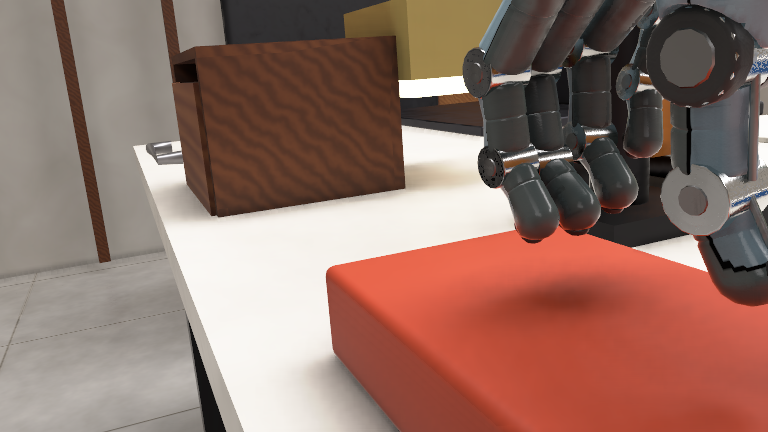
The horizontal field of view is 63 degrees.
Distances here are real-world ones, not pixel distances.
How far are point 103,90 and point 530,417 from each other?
3.283 metres

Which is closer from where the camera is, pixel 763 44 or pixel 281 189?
pixel 763 44

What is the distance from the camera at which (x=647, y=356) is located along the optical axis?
181 millimetres

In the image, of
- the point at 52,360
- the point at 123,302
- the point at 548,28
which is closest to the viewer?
the point at 548,28

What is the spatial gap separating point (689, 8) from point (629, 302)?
113 mm

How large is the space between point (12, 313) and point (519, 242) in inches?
109.15

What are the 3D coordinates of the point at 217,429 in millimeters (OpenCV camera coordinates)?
(-378, 485, 1422)

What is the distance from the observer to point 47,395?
1847 mm

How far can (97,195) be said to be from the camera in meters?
2.898

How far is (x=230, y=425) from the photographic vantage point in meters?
0.287

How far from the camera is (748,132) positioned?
0.479 feet

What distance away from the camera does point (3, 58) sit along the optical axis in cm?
286.2

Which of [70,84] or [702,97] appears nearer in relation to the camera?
[702,97]

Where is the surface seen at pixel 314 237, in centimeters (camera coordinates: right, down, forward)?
(-5.6, 1.7, 50.8)

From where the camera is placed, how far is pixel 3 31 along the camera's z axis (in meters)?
2.843

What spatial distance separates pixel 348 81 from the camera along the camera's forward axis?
0.630 meters

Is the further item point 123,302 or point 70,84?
point 70,84

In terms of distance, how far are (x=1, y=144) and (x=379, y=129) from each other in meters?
2.895

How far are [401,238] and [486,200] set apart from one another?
140mm

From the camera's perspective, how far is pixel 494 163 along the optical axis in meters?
0.220

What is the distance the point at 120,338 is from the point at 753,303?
2.345 m

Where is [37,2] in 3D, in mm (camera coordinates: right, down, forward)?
(-1590, -979, 2873)

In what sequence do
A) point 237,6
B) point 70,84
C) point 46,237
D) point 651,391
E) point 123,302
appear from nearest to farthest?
point 651,391 < point 237,6 < point 123,302 < point 70,84 < point 46,237
